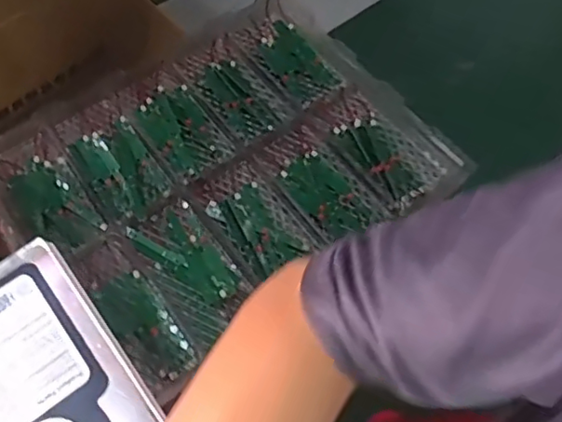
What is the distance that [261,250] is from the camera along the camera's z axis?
736 millimetres

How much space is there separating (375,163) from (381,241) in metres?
0.527

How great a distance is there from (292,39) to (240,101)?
139mm

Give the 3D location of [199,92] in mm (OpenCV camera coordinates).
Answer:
(-122, -176, 831)

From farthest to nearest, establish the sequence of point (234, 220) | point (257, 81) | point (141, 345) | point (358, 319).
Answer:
point (257, 81), point (234, 220), point (141, 345), point (358, 319)

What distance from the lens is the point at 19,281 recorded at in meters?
0.346

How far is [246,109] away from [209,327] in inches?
12.65

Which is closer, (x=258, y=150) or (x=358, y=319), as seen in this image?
(x=358, y=319)

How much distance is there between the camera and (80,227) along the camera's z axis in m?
0.720

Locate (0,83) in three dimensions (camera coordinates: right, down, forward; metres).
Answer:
(-0.441, -0.200, 0.842)

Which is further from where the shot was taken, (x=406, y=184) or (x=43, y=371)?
(x=406, y=184)

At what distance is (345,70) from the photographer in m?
0.865

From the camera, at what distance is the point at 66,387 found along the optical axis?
327 mm

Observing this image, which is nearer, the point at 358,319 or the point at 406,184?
the point at 358,319

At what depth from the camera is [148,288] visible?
2.296 ft

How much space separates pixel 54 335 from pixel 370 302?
191 mm

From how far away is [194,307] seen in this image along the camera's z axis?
2.306ft

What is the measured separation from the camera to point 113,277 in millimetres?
693

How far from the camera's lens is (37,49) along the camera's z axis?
845 millimetres

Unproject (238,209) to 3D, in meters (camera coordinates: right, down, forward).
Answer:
(-0.058, -0.003, 0.754)

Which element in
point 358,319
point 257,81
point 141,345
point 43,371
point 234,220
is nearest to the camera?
point 358,319

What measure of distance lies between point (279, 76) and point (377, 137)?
17.2 cm
